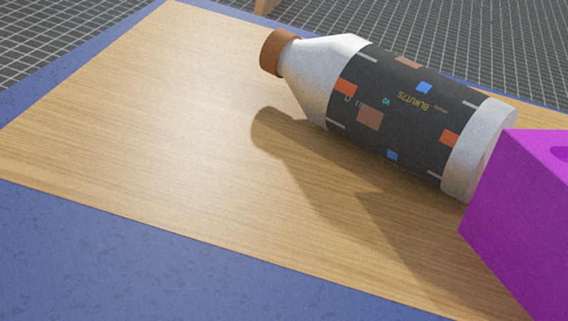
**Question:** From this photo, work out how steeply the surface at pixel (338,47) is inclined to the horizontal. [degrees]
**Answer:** ~29°

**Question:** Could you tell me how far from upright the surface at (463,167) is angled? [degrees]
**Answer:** ~1°

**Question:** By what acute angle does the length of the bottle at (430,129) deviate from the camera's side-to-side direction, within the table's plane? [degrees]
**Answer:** ~35°

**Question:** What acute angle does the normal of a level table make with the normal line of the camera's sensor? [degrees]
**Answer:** ~60°

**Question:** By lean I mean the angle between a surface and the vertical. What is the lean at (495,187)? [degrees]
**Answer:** ~0°

